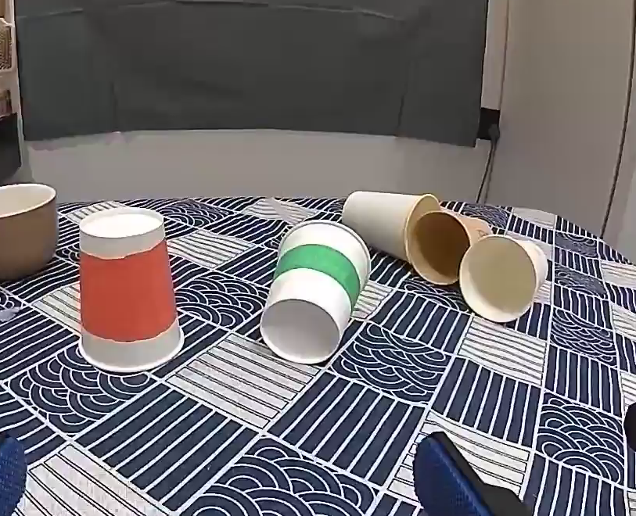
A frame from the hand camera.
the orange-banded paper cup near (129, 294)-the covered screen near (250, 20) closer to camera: orange-banded paper cup
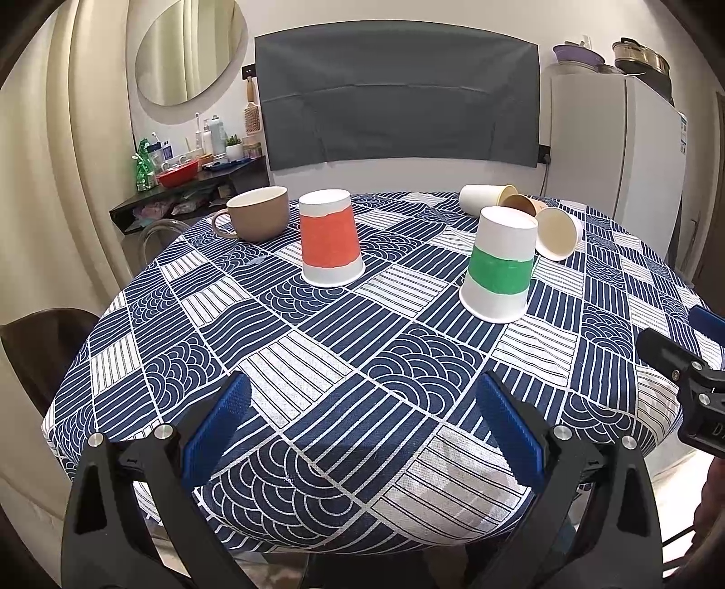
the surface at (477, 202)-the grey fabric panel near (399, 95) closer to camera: surface at (477, 202)
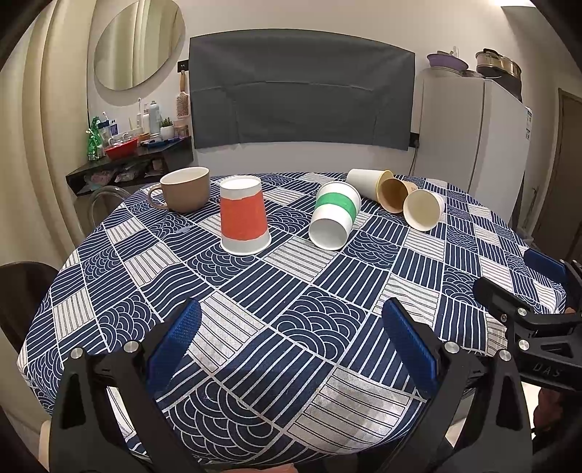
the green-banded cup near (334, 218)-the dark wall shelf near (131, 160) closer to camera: green-banded cup
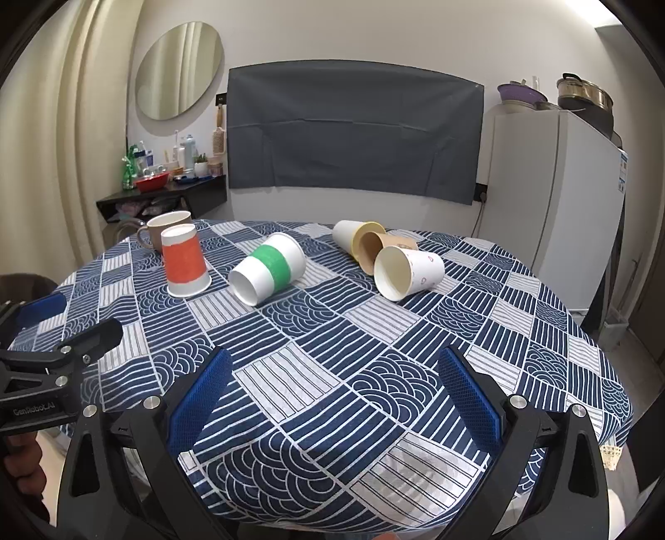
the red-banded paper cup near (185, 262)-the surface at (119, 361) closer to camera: surface at (119, 361)
